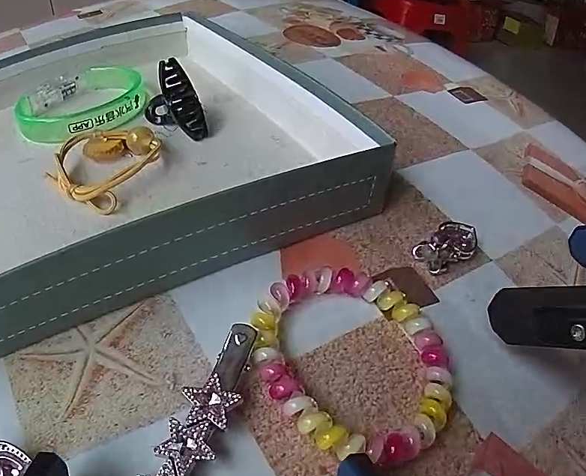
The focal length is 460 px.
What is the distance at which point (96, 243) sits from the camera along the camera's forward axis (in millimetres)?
125

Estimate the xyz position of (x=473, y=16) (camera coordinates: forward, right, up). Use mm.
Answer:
(2175, 1009, 1229)

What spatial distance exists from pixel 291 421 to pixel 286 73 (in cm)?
17.1

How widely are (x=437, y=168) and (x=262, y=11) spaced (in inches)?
10.40

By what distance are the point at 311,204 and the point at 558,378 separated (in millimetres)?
114

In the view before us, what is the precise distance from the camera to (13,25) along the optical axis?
1155mm

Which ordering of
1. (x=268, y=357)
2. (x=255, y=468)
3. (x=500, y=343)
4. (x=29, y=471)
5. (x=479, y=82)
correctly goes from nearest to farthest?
(x=29, y=471), (x=255, y=468), (x=268, y=357), (x=500, y=343), (x=479, y=82)

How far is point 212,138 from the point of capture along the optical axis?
22.6 cm

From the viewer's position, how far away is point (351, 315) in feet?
0.52

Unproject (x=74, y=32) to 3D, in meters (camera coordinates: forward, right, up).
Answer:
(0.376, -0.191, 0.207)

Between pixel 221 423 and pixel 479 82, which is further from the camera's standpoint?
pixel 479 82

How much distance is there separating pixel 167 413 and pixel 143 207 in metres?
0.09

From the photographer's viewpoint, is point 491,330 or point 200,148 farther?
point 200,148

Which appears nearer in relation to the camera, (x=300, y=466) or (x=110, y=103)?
(x=300, y=466)

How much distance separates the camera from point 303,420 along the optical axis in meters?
0.12

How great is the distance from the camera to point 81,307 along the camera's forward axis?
0.14 m

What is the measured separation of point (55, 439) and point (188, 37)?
0.911 feet

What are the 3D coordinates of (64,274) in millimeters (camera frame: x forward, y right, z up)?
(125, -67, -9)

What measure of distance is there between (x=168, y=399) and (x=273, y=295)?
50 millimetres

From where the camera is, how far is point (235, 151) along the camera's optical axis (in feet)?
0.72

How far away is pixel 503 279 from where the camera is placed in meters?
0.18

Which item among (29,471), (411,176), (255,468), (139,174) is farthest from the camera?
(411,176)

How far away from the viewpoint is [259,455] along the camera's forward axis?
119 mm
